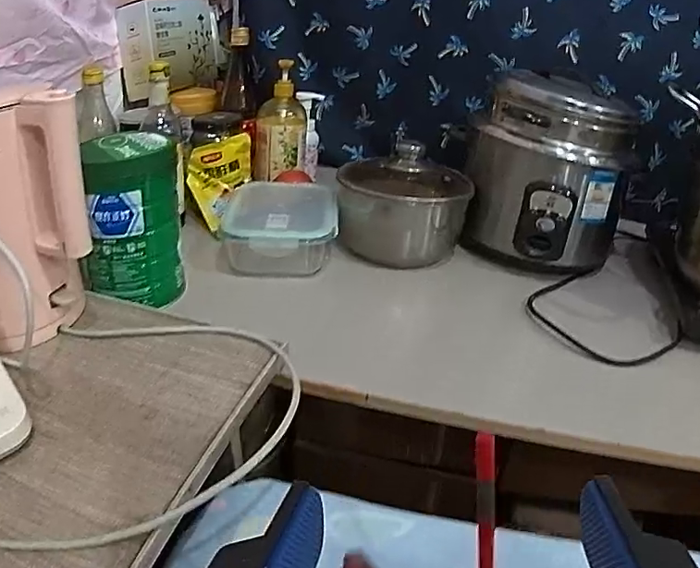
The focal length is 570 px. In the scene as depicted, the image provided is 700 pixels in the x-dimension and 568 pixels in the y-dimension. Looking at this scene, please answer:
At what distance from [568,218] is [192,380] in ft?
1.696

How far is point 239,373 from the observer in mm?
513

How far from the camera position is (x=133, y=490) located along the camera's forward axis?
380mm

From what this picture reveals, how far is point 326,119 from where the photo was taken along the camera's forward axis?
111.2 cm

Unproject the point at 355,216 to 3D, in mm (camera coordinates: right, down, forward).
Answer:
(6, -91, 765)

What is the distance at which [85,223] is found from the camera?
1.604 ft

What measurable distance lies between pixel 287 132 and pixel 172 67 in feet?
0.787

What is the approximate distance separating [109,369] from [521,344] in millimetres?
442

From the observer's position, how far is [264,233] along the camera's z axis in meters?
0.695

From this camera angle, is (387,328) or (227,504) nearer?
(227,504)

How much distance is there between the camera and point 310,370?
565mm

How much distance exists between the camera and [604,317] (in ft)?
2.283

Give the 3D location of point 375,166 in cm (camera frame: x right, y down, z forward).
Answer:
(3.3, -16.3, 78.2)

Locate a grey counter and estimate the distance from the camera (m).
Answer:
[429,331], 0.641 m

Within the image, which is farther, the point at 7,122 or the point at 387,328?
the point at 387,328

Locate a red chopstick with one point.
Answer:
(485, 554)

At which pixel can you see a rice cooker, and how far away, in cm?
(554, 174), 70.1 cm

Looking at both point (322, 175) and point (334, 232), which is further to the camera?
point (322, 175)

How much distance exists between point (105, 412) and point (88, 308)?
0.183 meters

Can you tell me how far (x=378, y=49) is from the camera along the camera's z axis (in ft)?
3.283

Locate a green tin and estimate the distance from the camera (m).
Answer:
[133, 220], 0.584 m
